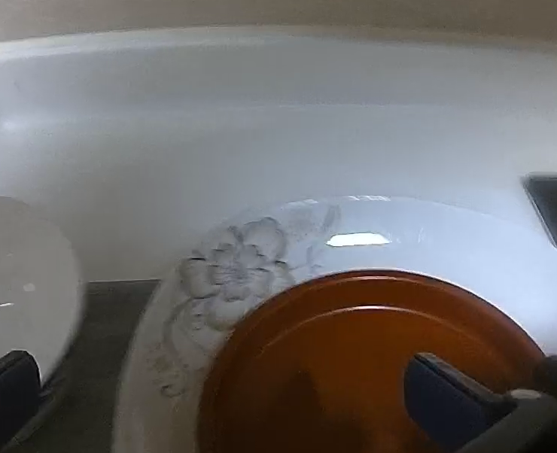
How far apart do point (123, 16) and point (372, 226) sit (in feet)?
0.696

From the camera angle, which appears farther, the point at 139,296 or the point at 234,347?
the point at 139,296

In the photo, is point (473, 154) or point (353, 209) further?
point (473, 154)

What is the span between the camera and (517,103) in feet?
1.297

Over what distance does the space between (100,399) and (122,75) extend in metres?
0.218

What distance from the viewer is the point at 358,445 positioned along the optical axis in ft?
0.674

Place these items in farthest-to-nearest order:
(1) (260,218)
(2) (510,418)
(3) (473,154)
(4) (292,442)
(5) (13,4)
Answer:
(3) (473,154) > (5) (13,4) > (1) (260,218) > (4) (292,442) > (2) (510,418)

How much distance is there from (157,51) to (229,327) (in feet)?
0.659

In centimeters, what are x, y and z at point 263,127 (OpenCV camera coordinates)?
(-1.0, -6.6, 36.9)

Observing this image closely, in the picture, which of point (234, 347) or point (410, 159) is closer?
point (234, 347)

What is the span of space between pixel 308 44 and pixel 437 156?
0.112 m

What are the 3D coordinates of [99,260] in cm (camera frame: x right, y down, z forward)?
(-9.4, 1.8, 28.2)

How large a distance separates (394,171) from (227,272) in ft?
0.504

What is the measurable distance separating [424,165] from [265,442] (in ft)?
0.714

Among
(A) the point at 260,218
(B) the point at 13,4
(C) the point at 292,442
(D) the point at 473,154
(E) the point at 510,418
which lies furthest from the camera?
(D) the point at 473,154

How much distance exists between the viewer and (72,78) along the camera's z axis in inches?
13.67

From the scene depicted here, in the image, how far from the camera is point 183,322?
221mm

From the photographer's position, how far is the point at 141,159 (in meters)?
0.341

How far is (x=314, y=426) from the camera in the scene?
0.209 meters

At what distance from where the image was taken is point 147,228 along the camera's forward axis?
0.301 m

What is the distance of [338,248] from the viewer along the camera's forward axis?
256 mm

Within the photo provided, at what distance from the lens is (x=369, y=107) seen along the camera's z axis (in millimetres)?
387

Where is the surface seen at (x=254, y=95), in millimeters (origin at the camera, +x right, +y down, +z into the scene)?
(-16, -89, 373)
